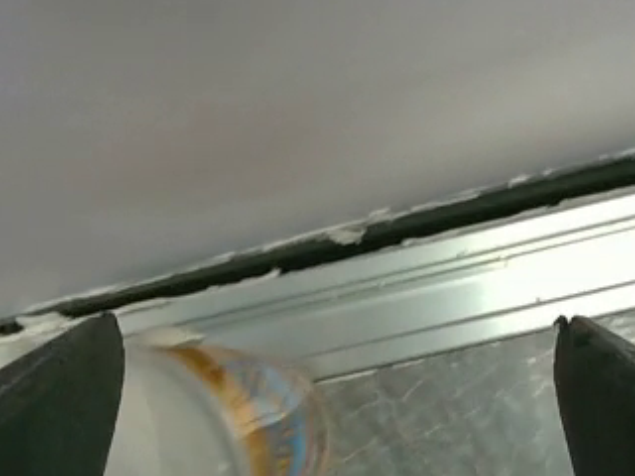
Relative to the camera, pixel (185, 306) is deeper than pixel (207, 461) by 8 inches.
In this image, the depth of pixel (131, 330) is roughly 14 inches.
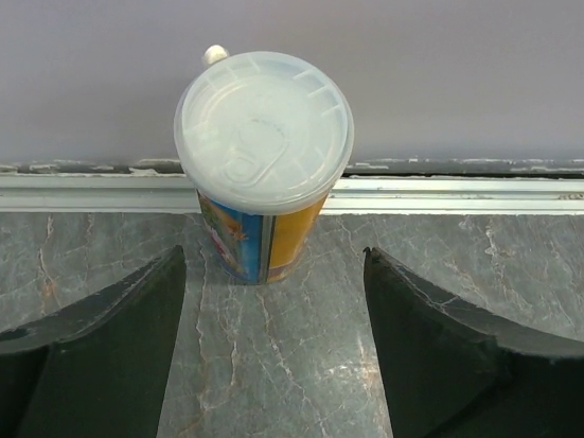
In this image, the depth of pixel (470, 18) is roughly 9 inches.
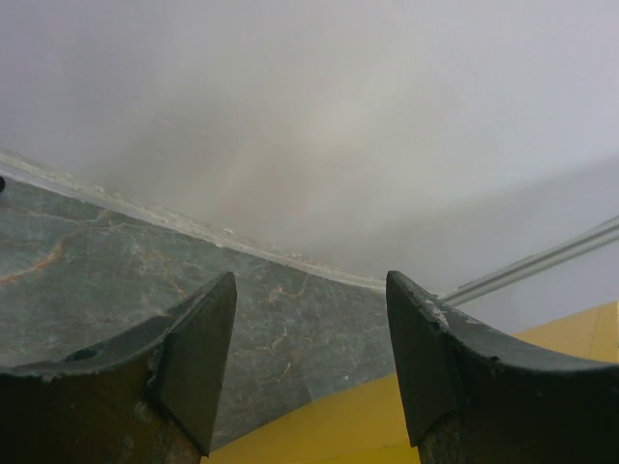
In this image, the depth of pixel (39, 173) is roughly 14 inches.
